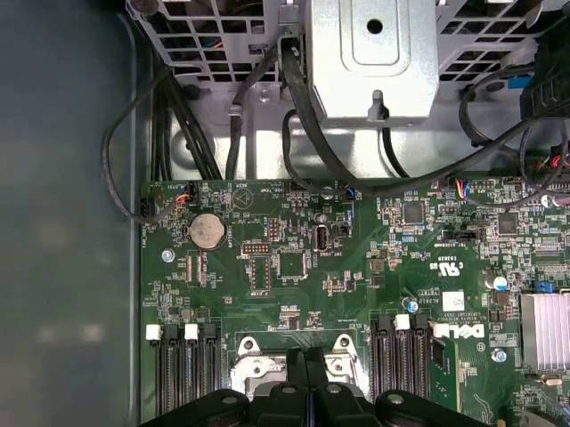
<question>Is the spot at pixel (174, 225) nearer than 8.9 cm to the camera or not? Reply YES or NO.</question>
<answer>NO</answer>
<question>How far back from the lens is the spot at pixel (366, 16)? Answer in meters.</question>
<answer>roughly 0.134 m</answer>
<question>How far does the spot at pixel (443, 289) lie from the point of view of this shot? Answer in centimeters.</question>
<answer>roughly 21.2 cm</answer>
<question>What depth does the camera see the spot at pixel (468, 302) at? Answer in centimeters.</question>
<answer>roughly 21.2 cm</answer>
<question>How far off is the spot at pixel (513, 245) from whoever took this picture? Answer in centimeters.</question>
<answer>roughly 21.4 cm</answer>
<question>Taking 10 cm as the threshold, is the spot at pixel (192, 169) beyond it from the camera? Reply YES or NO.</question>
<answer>YES</answer>
